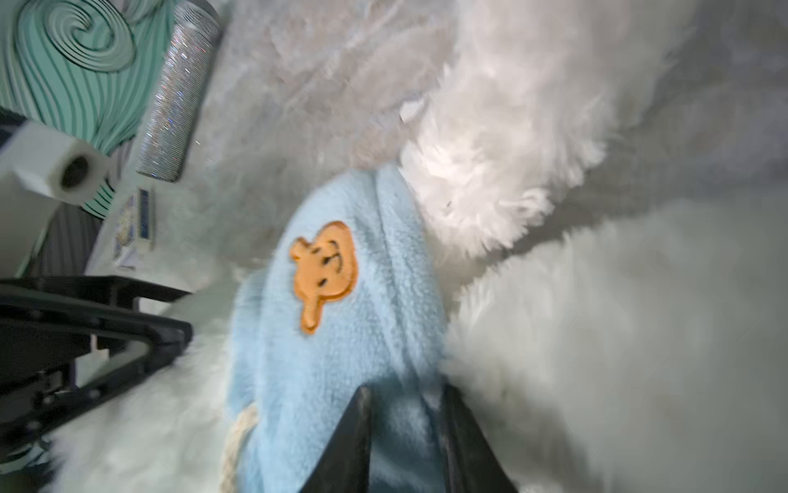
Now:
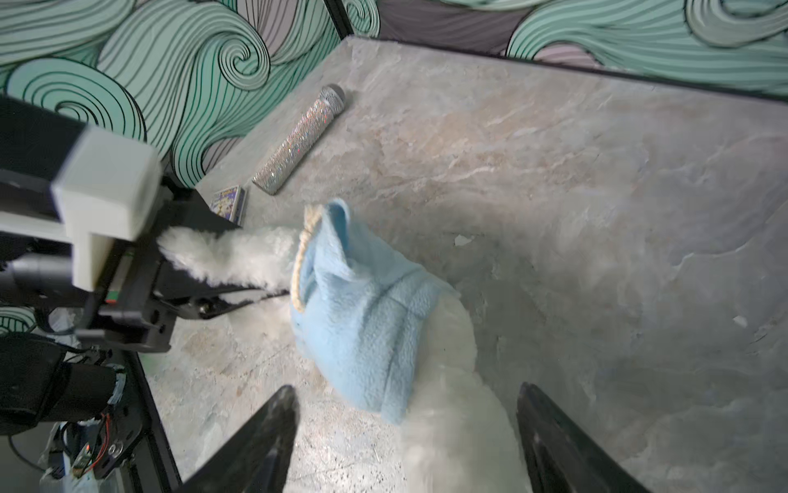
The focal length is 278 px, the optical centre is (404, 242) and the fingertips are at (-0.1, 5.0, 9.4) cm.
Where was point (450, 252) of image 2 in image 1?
[399, 136]
